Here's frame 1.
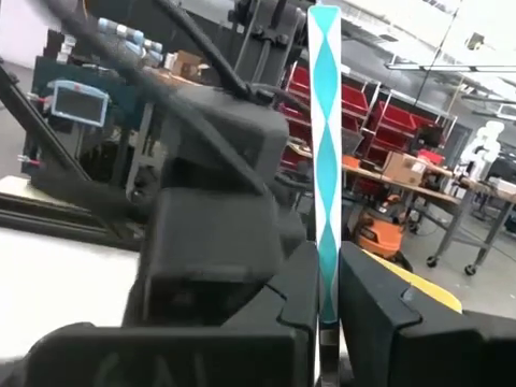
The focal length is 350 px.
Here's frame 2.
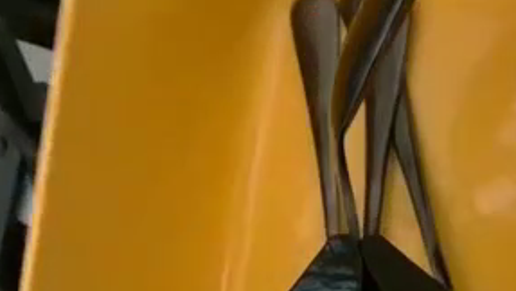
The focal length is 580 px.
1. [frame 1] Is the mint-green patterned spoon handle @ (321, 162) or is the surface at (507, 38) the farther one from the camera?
The surface at (507, 38).
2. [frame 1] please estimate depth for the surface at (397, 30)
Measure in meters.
4.67 meters.
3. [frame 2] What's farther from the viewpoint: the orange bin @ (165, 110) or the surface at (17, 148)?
The surface at (17, 148).
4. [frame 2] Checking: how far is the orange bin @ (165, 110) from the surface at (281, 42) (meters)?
0.05 meters.
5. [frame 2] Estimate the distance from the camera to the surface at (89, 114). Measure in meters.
0.16 meters.
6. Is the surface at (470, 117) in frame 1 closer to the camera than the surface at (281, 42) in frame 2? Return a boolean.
False
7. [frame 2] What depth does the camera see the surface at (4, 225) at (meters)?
0.25 meters.
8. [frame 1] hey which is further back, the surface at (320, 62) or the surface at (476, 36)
The surface at (476, 36).
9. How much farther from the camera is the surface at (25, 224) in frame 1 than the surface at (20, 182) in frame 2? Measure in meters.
0.25 meters.
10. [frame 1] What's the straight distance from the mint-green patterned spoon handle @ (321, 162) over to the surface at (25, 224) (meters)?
0.53 meters.
